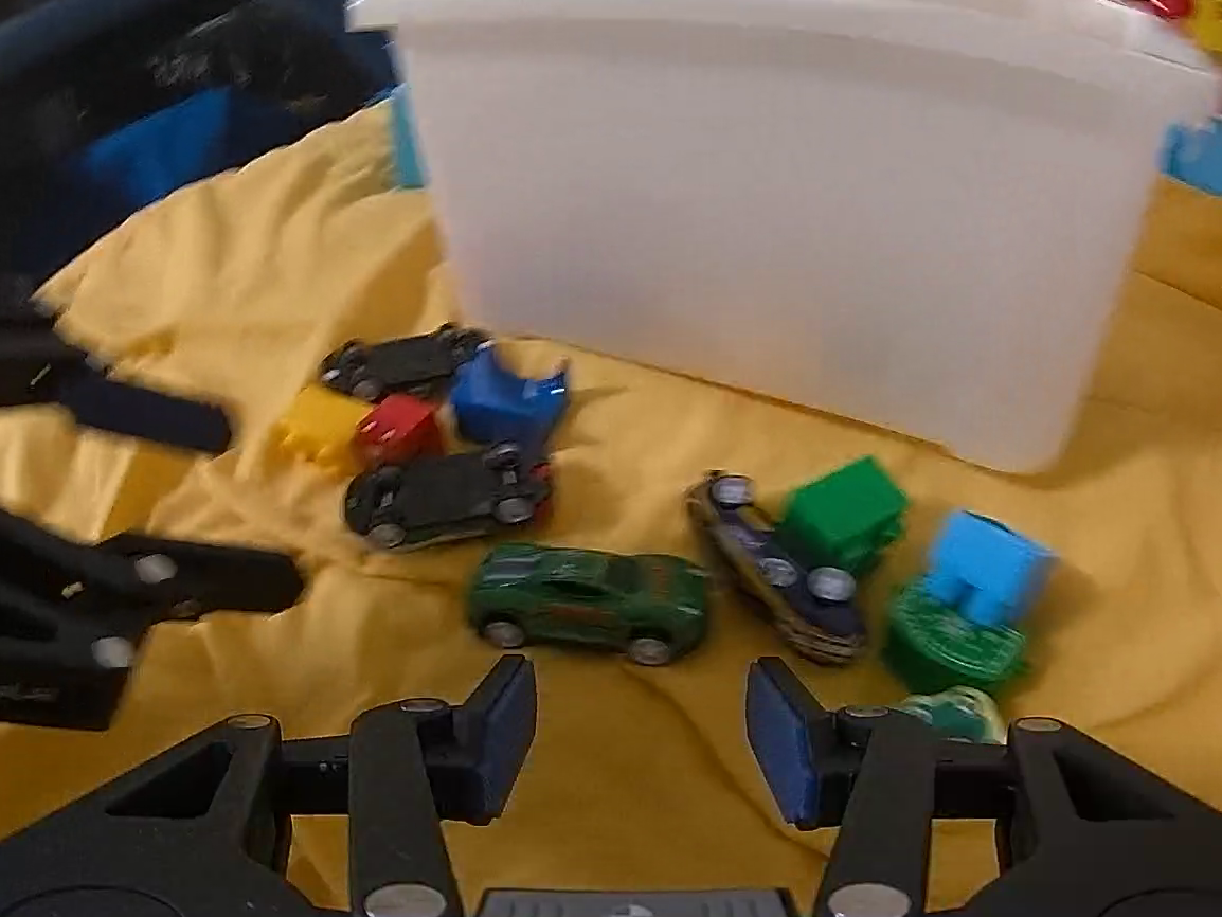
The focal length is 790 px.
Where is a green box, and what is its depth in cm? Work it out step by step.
Location: (843, 520)
Opposite edges: (810, 482), (881, 553)
Span in the image = sqrt((881 - 810)**2 + (553 - 482)**2) = 100 px
True span ~ 2.7 cm
Distance from the camera = focal length * true span / span in the image = 790 * 2.7 / 100 = 21.3 cm
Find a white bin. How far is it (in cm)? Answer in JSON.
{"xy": [861, 185], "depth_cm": 19.3}
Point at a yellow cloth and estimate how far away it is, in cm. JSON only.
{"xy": [1190, 630], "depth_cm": 18.9}
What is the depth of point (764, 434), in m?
0.258
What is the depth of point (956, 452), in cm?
23.9
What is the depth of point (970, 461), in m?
0.240
